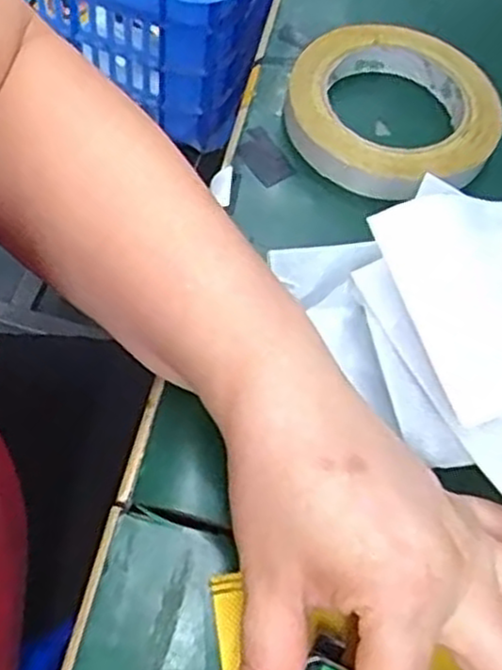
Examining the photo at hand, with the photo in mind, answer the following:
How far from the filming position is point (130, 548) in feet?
0.98

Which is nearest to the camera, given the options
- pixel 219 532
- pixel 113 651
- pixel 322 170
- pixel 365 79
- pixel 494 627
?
pixel 494 627

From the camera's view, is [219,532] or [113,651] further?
[219,532]

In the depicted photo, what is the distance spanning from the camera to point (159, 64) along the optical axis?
0.59m

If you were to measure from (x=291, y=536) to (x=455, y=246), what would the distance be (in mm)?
137

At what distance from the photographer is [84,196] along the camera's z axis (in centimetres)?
29.9

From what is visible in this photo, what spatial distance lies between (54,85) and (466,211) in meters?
0.19

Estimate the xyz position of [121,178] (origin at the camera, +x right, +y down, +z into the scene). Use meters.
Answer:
(-0.053, -0.064, 0.300)

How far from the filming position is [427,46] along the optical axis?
0.43 m

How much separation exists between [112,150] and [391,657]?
21.1 centimetres

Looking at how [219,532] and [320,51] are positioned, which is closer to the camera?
[219,532]

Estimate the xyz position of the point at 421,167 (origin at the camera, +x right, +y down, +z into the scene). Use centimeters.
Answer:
(8.8, -8.7, 38.6)

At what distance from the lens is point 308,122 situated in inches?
15.51

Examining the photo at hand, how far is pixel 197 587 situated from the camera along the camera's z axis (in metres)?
0.29

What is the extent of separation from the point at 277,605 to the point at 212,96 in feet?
1.59

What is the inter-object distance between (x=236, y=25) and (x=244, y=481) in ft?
1.43

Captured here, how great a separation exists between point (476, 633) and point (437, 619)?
17 millimetres

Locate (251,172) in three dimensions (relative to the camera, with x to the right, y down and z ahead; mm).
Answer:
(0, -88, 398)

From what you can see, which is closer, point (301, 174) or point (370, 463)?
point (370, 463)

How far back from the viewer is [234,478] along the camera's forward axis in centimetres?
27.5

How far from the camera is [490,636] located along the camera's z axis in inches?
9.78

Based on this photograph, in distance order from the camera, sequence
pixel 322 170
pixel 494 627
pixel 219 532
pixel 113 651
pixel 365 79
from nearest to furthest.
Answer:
pixel 494 627, pixel 113 651, pixel 219 532, pixel 322 170, pixel 365 79

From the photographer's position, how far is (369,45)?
16.85 inches
